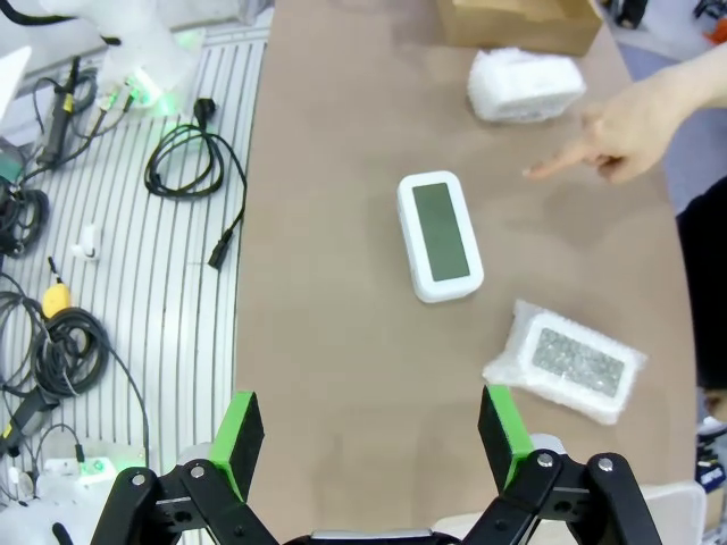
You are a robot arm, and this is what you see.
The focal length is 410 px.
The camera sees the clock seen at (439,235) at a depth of 42.5cm.
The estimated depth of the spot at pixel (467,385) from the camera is 43.3cm.
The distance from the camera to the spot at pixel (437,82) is 52.5cm.
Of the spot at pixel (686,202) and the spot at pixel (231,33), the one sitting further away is the spot at pixel (686,202).
